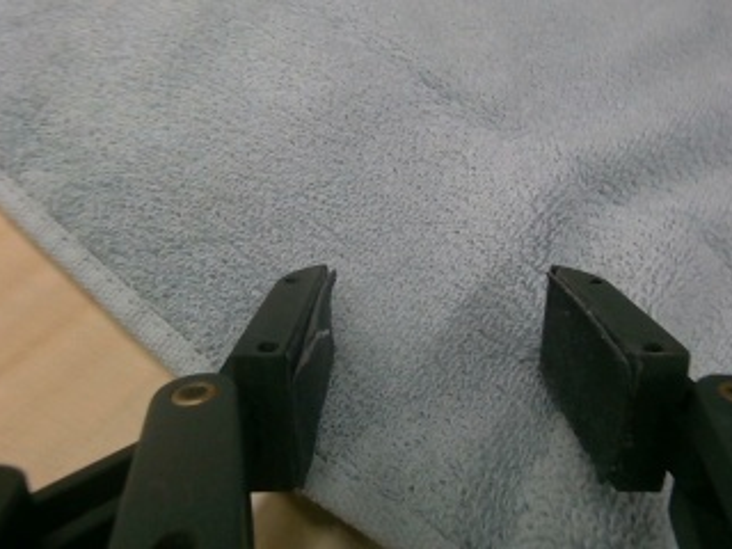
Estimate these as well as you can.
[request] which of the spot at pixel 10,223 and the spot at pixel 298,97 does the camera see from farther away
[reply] The spot at pixel 298,97.
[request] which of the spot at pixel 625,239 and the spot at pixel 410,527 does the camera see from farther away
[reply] The spot at pixel 625,239.
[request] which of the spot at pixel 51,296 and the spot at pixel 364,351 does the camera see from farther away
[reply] The spot at pixel 51,296.
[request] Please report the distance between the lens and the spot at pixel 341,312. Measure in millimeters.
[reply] 111 millimeters.
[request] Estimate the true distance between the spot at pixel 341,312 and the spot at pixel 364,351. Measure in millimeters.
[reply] 12 millimeters.
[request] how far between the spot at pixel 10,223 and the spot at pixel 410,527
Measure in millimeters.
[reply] 111 millimeters.
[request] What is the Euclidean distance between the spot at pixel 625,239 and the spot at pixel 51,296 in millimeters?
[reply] 147 millimeters.
